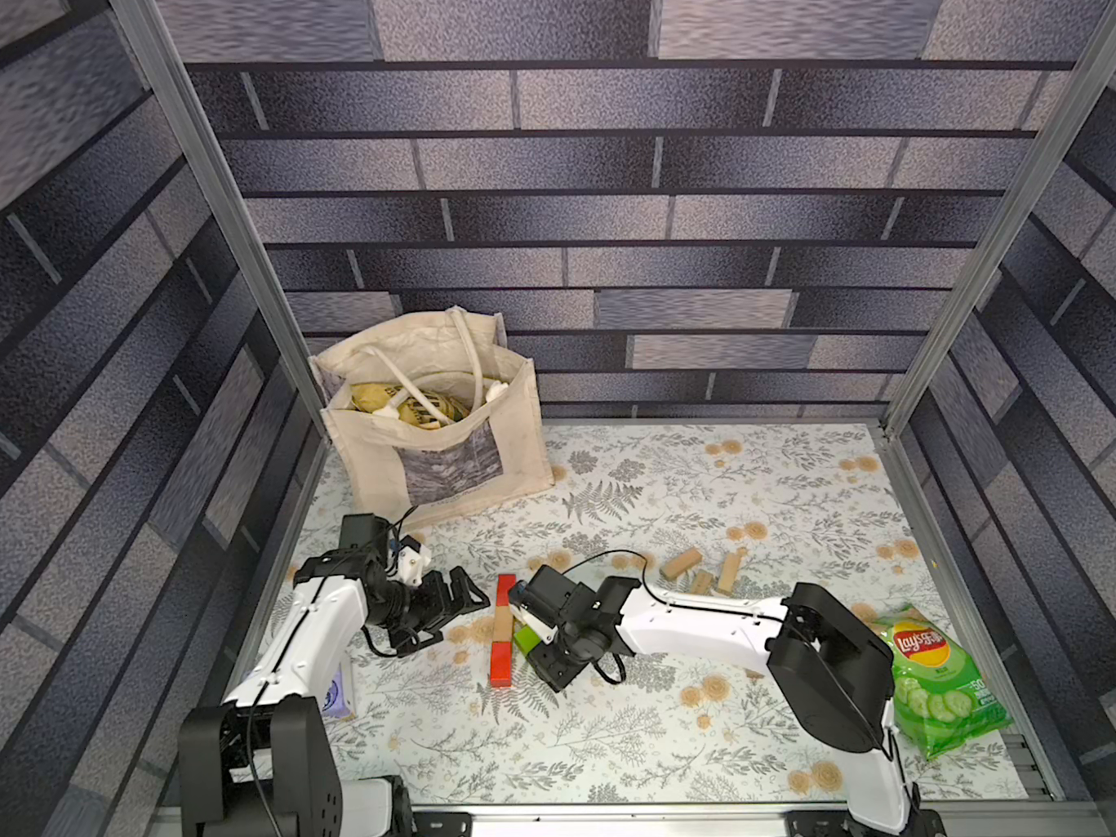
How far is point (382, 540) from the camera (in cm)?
74.4
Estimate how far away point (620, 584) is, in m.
0.668
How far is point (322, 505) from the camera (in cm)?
111.1
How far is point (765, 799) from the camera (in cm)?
79.3
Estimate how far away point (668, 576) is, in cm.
99.7
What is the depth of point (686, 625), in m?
0.580
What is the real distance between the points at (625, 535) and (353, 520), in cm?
49.6
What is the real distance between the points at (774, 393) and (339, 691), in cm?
96.8
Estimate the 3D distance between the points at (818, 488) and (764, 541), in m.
0.174
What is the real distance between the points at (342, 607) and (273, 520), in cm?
61.2
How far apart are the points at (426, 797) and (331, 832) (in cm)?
37.6
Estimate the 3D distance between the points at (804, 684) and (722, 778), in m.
0.407
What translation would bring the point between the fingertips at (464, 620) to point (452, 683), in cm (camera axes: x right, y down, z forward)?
-2.6, 10.4, 3.6
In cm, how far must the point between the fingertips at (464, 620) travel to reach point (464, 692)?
11.7
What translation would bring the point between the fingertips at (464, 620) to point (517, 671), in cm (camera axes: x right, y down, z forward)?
7.1, 9.0, 4.5
